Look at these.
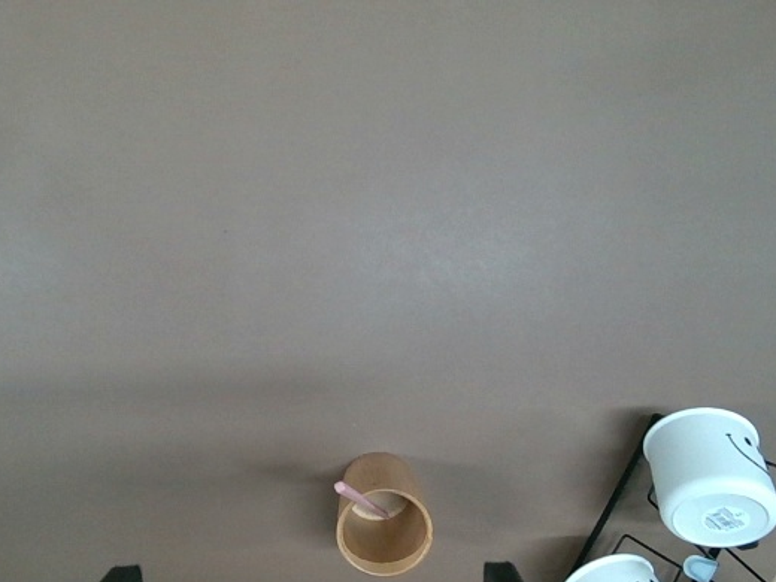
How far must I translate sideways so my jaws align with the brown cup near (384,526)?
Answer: 0.045 m to the right, roughly.
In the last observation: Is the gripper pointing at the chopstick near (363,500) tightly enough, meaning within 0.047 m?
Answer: no
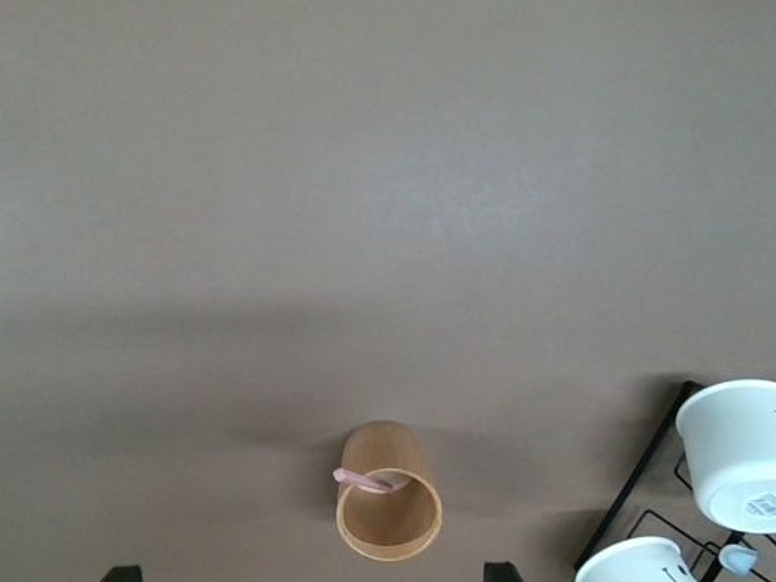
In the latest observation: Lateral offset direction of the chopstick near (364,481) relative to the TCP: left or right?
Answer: That's right.
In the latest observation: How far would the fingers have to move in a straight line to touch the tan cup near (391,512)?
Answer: I estimate 0.367 m.
